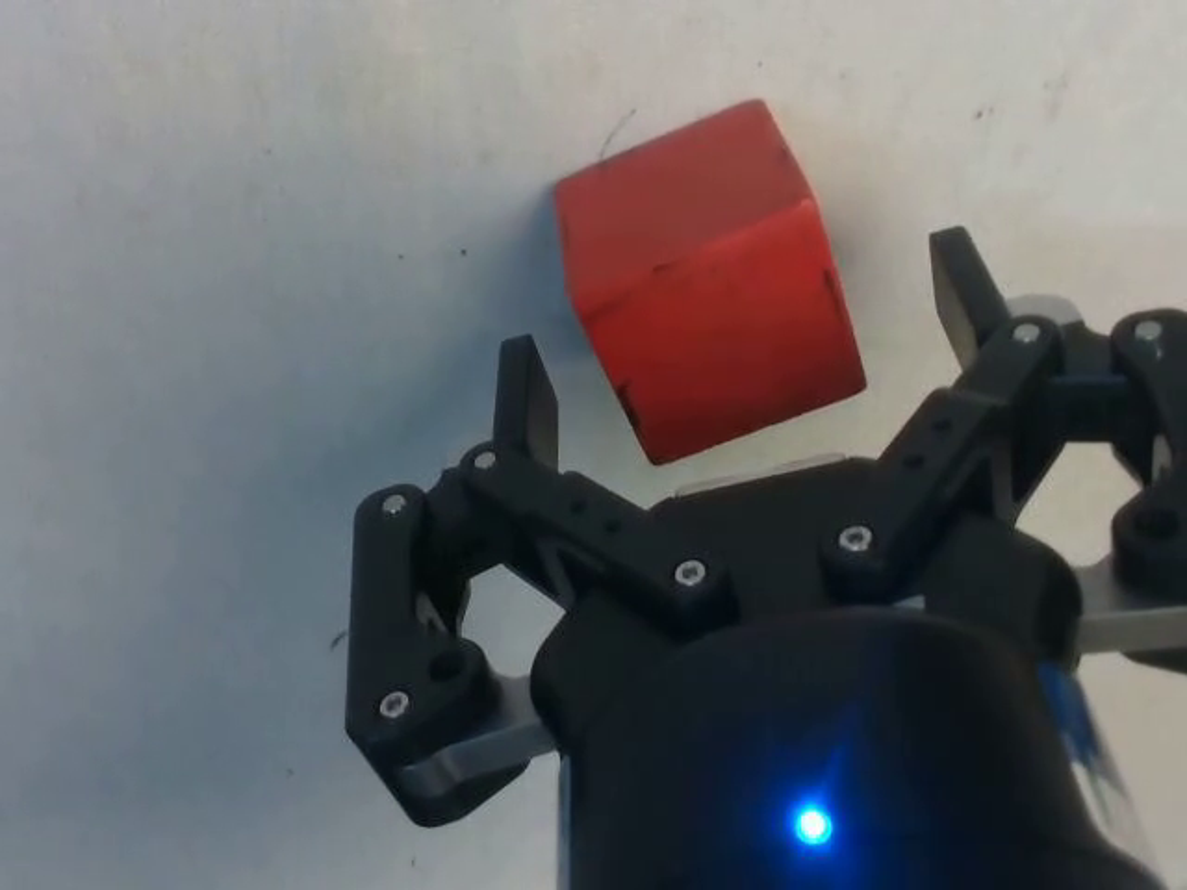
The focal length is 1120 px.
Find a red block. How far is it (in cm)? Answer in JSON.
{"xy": [701, 282], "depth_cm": 21.4}
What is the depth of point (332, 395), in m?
0.283
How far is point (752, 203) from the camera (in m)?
0.215
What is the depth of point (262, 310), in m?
0.266
